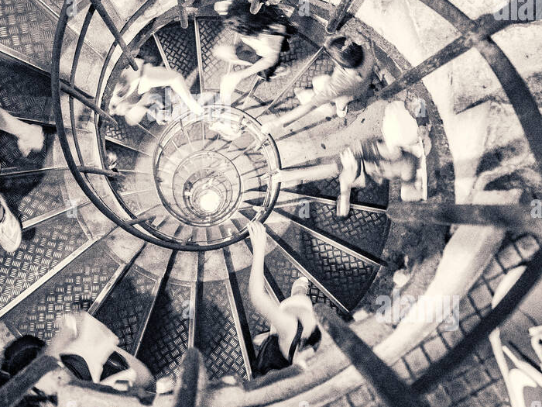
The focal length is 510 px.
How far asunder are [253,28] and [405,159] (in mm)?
1710

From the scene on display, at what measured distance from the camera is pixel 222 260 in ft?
16.6

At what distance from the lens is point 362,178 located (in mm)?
4655

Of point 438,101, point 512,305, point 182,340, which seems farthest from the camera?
point 182,340

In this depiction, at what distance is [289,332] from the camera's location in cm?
424

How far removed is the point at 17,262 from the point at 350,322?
284 cm

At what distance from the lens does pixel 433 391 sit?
3.25 m

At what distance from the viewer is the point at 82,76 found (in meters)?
4.48

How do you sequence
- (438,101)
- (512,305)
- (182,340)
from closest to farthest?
1. (512,305)
2. (438,101)
3. (182,340)

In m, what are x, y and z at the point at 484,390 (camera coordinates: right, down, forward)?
(1.15, 1.02, 3.22)

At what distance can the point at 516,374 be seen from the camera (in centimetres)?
316

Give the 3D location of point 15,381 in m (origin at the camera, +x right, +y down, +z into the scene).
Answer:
(-1.58, 1.09, 3.09)

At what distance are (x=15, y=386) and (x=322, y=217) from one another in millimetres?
2806

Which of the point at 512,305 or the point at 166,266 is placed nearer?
the point at 512,305

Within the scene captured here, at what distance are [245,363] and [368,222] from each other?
64.1 inches

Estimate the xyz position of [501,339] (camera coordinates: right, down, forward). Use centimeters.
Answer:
(126, 74, 323)

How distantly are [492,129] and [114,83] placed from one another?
10.2 ft

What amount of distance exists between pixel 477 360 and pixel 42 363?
8.76ft

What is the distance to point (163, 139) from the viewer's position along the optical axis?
211 inches

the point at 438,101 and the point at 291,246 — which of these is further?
the point at 291,246

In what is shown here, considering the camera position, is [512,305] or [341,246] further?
[341,246]

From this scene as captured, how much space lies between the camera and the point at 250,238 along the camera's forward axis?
492cm

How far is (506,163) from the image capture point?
335cm
